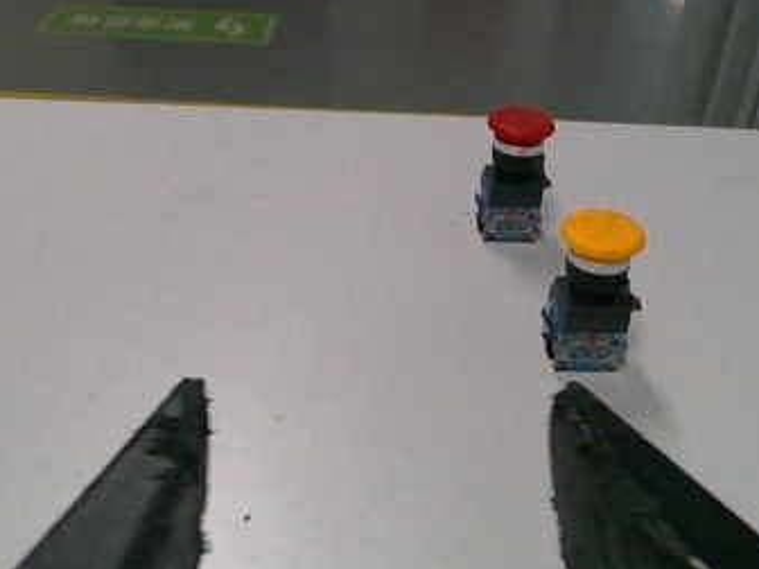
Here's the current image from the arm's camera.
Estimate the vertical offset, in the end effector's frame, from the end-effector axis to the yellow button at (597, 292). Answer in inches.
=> down by 6.7
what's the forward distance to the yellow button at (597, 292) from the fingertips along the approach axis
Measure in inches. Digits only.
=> 10.2
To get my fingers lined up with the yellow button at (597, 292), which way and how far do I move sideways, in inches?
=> right by 5.2
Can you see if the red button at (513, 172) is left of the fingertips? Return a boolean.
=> false
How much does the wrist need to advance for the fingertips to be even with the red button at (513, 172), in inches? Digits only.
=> 14.9
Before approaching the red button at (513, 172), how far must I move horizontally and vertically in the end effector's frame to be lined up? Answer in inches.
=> right by 4.7, down by 6.7
